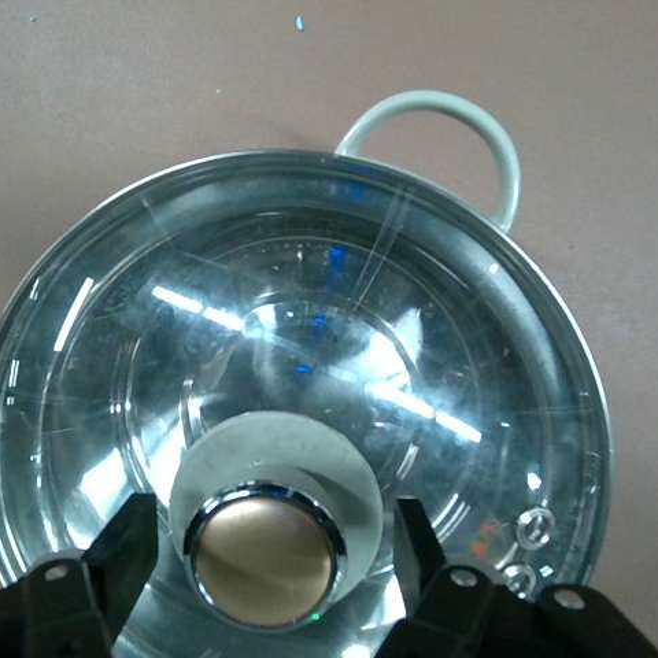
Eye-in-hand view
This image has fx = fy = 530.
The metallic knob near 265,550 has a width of 5.9 centimetres.
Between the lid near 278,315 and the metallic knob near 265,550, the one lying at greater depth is the lid.
